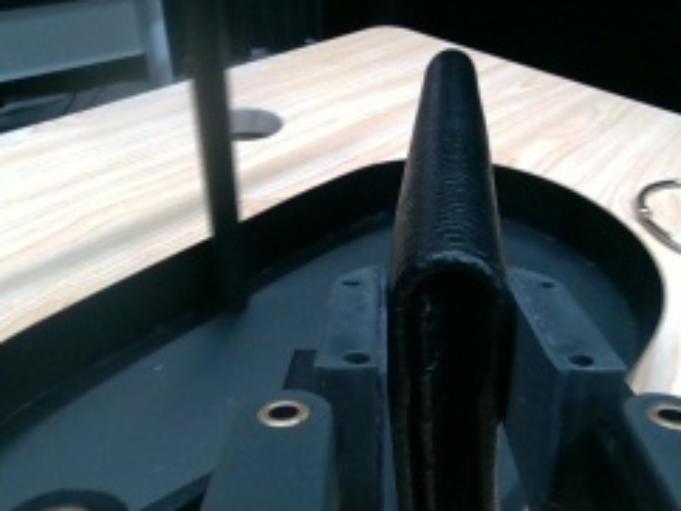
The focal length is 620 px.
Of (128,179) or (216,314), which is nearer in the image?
(216,314)

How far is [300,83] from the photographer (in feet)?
1.56

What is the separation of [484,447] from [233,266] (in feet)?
0.55

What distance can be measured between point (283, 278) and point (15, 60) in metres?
1.58

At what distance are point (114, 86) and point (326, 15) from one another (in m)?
0.69

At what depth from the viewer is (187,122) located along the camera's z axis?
0.41 metres

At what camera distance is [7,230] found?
30.8cm

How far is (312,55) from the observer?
1.725 feet

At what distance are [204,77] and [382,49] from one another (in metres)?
0.38

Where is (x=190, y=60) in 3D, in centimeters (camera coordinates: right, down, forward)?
(-4.7, -6.1, 20.1)

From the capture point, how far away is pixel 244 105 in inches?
17.14

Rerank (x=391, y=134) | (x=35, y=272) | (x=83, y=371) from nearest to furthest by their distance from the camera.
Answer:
(x=83, y=371)
(x=35, y=272)
(x=391, y=134)

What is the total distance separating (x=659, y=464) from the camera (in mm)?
59

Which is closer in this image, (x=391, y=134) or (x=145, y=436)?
(x=145, y=436)

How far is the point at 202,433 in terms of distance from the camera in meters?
0.21

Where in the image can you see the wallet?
[450,230]

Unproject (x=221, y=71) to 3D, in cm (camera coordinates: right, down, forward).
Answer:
(-3.8, -5.9, 20.3)

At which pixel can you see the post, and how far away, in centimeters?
[213,159], 21.7 centimeters

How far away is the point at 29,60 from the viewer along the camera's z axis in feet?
5.21
